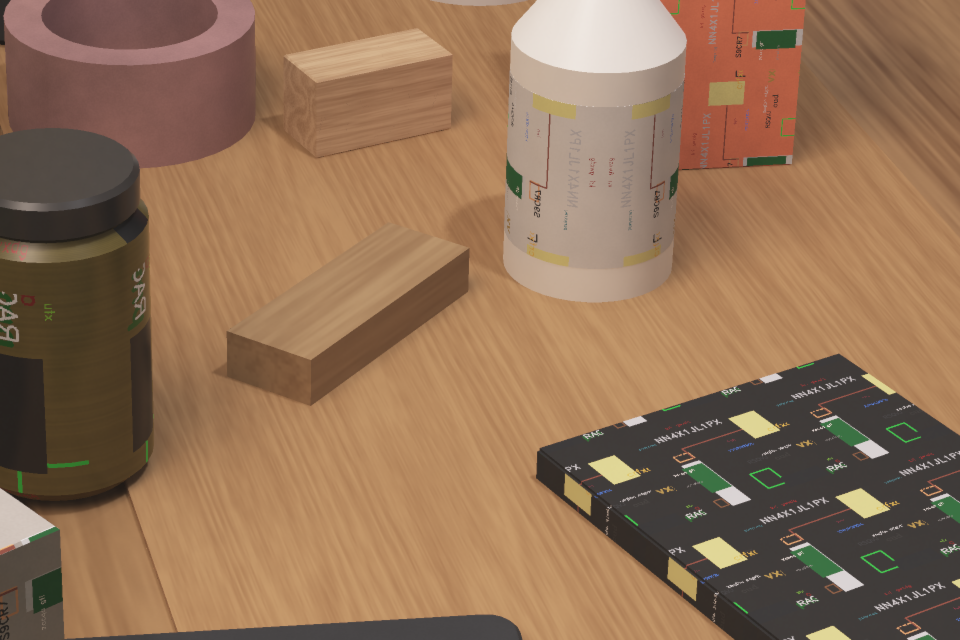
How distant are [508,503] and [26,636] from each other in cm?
39.1

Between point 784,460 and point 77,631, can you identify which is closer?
point 77,631

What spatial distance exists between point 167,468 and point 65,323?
8.5 centimetres

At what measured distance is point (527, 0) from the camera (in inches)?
60.01

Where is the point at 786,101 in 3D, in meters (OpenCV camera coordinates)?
(0.131, -0.093, 1.359)

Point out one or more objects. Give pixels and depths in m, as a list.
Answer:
- jar (73,315): 1.080 m

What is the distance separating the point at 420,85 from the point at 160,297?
18.4cm

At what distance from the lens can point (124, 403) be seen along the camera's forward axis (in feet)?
3.639

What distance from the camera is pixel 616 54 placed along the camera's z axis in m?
1.214

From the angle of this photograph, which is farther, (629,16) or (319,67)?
(319,67)

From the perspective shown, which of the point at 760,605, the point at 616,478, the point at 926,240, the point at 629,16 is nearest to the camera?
the point at 760,605

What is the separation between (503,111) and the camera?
4.639ft

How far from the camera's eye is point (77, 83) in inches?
52.63

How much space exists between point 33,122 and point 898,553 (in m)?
0.462

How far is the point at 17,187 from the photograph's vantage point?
1072 mm

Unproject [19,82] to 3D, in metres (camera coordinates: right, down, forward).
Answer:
(-0.196, -0.101, 1.359)

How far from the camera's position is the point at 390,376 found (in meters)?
1.204

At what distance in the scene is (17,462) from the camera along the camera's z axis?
110.8cm
